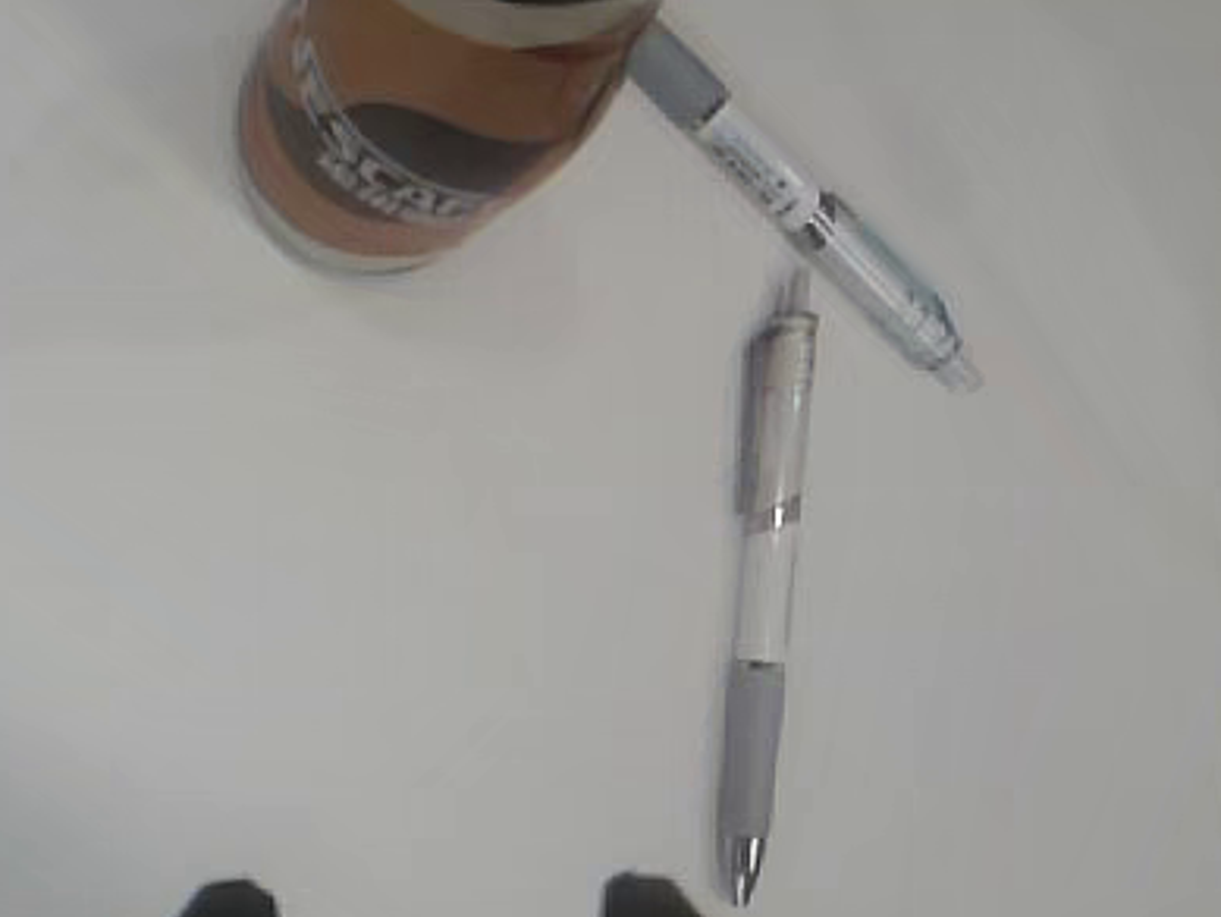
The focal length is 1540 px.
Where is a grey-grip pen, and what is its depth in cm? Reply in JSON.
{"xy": [783, 347], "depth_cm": 37.3}
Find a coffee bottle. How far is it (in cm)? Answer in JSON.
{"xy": [444, 58], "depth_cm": 24.3}
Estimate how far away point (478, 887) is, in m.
0.340
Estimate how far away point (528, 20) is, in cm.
23.0
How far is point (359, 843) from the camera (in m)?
0.332
